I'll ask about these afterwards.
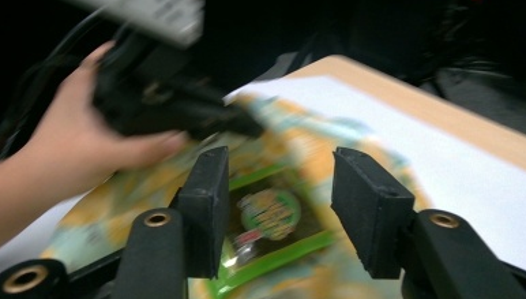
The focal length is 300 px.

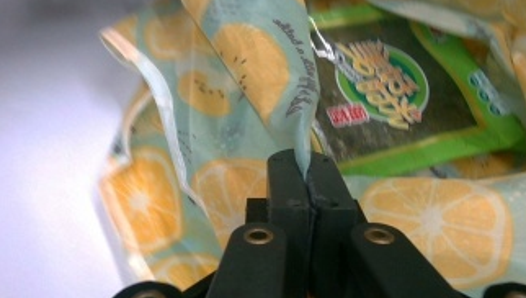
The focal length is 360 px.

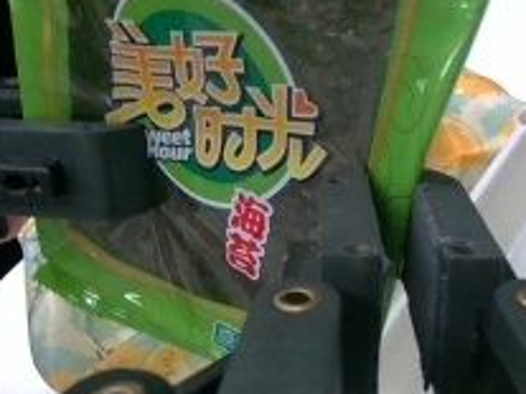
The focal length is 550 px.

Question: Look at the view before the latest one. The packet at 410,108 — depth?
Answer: 0.18 meters

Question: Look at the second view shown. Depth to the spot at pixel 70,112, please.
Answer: 0.19 meters

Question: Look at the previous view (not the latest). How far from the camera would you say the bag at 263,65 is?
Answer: 0.12 meters

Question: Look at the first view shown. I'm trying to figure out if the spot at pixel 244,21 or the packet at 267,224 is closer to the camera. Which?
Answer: the packet at 267,224

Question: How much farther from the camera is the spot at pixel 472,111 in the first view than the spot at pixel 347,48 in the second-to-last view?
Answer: 1.22 meters

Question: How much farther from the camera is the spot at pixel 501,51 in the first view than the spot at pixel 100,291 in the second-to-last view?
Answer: 1.40 meters

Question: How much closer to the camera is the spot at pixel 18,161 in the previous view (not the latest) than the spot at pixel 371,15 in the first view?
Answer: 1.27 meters

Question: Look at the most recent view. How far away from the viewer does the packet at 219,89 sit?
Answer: 0.12 meters

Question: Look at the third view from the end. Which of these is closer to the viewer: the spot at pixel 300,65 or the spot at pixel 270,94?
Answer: the spot at pixel 270,94

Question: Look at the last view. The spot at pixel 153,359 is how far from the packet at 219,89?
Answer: 0.16 meters

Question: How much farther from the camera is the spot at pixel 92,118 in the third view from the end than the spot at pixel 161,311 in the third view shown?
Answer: 0.04 meters

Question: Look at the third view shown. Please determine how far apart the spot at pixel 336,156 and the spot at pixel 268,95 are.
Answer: 0.02 meters

